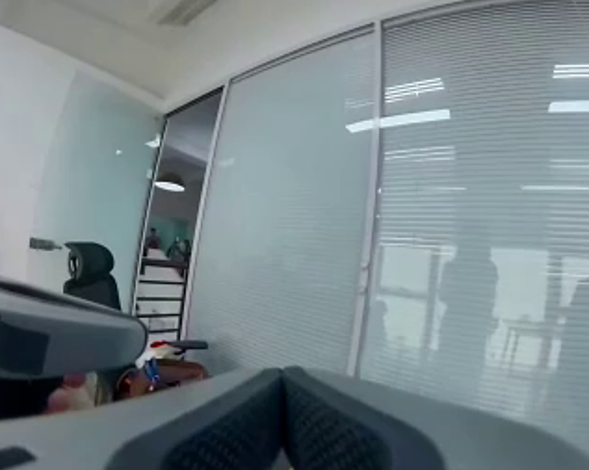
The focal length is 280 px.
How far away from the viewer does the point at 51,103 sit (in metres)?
1.509

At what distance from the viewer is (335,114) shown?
127.2cm

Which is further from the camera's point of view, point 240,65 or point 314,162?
point 240,65

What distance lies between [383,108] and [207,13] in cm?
236.7

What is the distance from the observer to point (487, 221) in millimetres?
854

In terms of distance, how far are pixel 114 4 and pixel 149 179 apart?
69.34 inches

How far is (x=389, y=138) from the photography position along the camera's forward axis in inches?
43.51

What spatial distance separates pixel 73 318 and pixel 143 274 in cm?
257.8

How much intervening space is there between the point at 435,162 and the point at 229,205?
109.5 cm

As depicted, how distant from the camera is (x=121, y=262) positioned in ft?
6.903

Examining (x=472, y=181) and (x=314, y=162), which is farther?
(x=314, y=162)

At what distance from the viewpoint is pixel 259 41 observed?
5.596 feet

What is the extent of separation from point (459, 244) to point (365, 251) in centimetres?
34.8

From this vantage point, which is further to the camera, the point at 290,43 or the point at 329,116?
the point at 290,43

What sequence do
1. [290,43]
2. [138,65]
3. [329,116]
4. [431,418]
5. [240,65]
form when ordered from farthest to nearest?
1. [138,65]
2. [240,65]
3. [290,43]
4. [329,116]
5. [431,418]

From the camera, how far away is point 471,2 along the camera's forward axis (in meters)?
0.933

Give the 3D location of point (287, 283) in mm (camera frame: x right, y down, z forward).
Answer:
(-33, 223, 1273)

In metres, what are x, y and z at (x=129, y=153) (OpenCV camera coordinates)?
(-1.403, -0.696, 2.099)

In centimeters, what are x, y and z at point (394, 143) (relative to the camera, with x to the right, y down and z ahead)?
(41.4, -37.1, 108.8)

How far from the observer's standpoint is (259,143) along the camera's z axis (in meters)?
1.530

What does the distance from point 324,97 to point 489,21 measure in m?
0.852

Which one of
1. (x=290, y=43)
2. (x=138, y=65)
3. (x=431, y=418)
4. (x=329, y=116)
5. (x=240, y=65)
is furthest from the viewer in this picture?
(x=138, y=65)

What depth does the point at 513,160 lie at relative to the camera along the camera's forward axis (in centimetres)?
82.2
